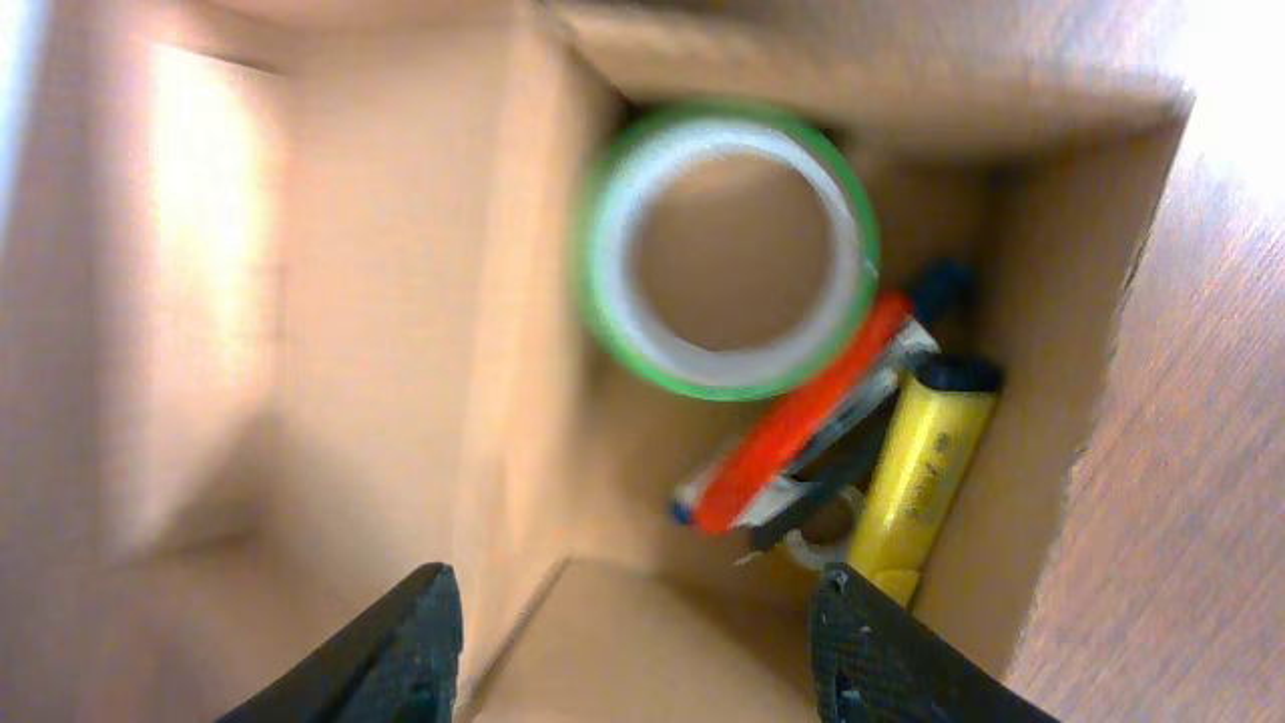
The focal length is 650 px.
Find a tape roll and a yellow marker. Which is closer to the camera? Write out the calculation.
Tape roll: pixel (685, 137), depth ≈ 21.6 cm
Yellow marker: pixel (948, 394), depth ≈ 19.4 cm
Comparison: 19.4 < 21.6
Closer: yellow marker
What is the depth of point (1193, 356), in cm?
22.5
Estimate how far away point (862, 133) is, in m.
0.214
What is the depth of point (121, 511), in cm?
32.5
